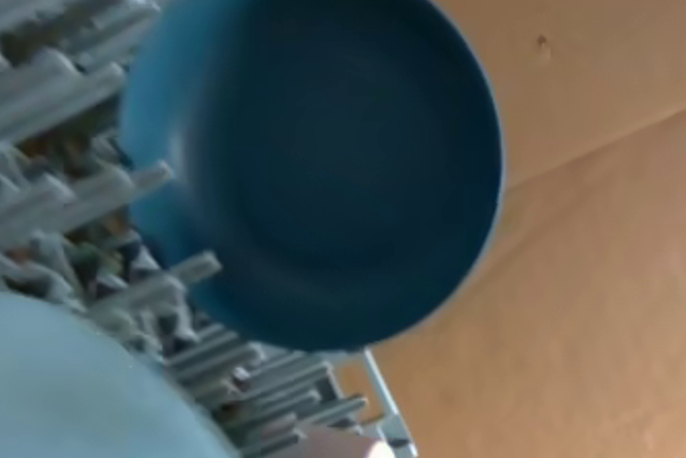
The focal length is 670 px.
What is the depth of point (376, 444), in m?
0.424
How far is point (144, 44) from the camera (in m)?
0.339
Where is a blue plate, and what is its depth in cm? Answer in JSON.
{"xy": [307, 99], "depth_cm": 37.0}
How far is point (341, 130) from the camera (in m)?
0.371
